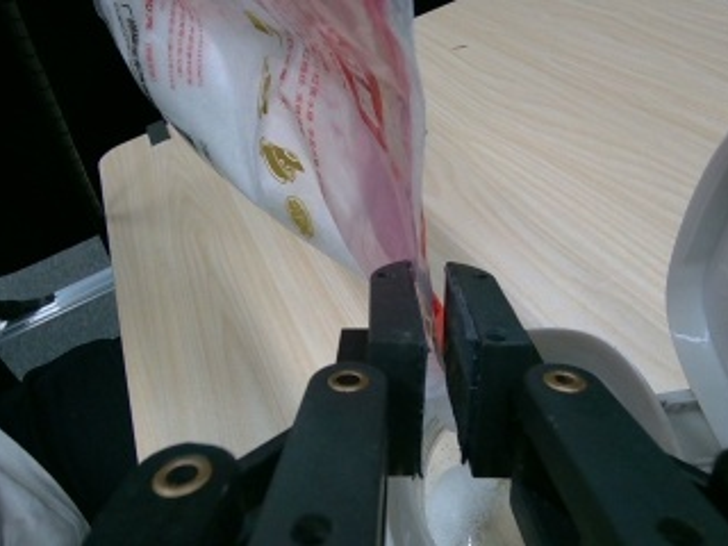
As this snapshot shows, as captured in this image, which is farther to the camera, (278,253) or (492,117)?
(492,117)

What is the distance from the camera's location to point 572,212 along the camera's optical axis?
0.31 meters

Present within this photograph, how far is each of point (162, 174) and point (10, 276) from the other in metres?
1.28

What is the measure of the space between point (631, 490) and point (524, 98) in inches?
16.28

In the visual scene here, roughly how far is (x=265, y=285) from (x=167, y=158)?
0.23 m

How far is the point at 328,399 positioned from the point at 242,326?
0.26m

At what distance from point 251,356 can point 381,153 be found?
0.20 metres

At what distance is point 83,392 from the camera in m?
0.41

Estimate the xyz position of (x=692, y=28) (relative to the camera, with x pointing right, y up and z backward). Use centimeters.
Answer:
(29.4, 21.9, -42.6)

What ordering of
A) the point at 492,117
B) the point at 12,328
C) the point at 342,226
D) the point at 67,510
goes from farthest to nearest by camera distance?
the point at 12,328, the point at 492,117, the point at 67,510, the point at 342,226

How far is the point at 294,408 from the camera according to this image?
0.874ft

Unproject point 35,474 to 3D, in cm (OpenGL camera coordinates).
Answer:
(-22.2, -13.6, -34.1)

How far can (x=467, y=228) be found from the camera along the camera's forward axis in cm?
32.5

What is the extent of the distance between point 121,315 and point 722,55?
508mm

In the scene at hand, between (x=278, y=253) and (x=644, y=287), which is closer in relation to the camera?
(x=644, y=287)

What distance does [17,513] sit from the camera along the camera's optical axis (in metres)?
0.30

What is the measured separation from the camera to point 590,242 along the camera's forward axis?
293mm

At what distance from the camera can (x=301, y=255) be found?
0.34 m

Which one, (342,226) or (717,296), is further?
(342,226)

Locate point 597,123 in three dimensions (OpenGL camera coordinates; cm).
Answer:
(17.8, 11.4, -36.8)

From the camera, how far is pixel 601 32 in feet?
1.50

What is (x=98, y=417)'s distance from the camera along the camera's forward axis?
386mm

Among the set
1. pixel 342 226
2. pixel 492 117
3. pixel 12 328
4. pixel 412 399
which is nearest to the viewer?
pixel 412 399
